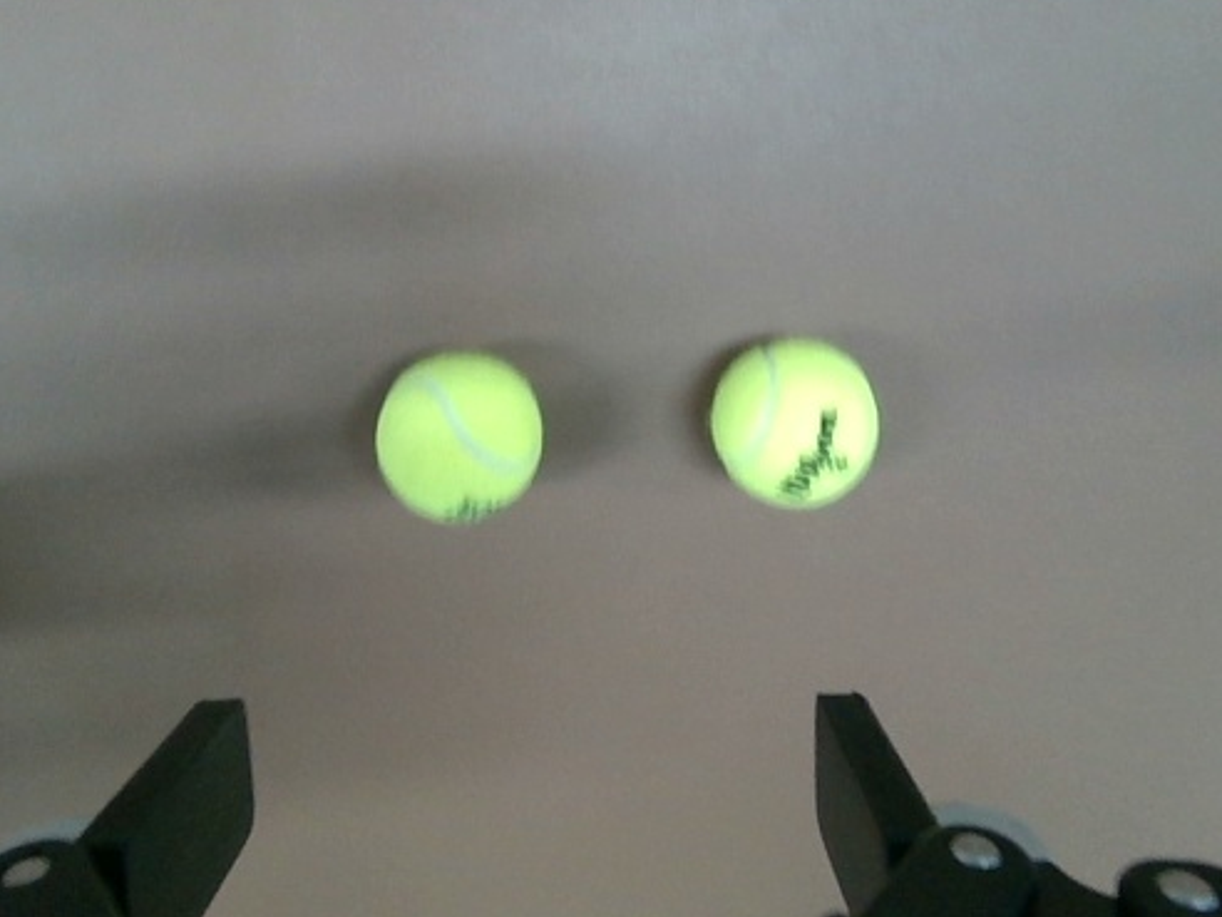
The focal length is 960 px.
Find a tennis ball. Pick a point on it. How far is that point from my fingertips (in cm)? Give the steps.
Where the fingertips would meet: at (534, 714), depth ≈ 16.4 cm
Tennis ball: at (460, 416), depth ≈ 36.5 cm
Ahead = object depth − fingertip depth = 36.5 − 16.4 = 20.1 cm
Right of the fingertips ≈ -4.1 cm
Down from the fingertips ≈ -4.0 cm
Total distance = √(ahead² + right² + down²) = √(20.1² + (-4.1)² + (-4.0)²) = 20.9 cm
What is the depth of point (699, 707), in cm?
46.4
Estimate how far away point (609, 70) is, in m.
0.39
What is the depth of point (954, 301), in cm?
41.8
